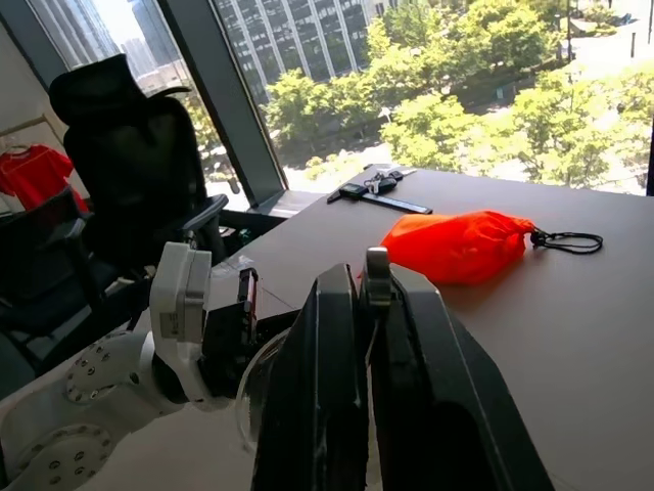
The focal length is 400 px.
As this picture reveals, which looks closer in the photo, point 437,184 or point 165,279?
point 165,279

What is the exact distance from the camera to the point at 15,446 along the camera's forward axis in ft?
0.80

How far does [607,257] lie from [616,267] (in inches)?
0.73

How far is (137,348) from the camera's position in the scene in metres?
0.27

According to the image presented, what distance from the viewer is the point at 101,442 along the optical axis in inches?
10.32

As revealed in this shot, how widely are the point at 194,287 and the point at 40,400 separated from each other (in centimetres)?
14.3

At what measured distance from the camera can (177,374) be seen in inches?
10.14

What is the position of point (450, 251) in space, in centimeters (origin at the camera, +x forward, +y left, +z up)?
(45.7, -14.3, -0.4)

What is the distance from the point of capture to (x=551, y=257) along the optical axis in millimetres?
464

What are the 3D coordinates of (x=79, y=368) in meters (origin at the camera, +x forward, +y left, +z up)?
(0.268, 0.165, -0.082)

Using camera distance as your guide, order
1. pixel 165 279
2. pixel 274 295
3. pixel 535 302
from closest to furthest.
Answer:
pixel 165 279, pixel 535 302, pixel 274 295

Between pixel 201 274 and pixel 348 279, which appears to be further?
pixel 201 274

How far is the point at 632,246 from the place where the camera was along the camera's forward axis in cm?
43.9

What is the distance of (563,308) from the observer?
0.40 metres

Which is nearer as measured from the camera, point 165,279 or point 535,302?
point 165,279

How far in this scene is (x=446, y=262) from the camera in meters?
0.46

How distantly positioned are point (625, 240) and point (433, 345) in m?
0.50

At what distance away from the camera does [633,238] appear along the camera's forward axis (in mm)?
447

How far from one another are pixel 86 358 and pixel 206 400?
0.09 metres

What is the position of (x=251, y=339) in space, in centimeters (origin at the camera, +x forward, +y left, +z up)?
(26.1, 4.7, -6.0)

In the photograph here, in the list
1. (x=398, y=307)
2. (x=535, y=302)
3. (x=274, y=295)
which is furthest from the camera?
(x=274, y=295)

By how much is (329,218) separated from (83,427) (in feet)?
1.79

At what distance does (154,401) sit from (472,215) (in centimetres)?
37.8
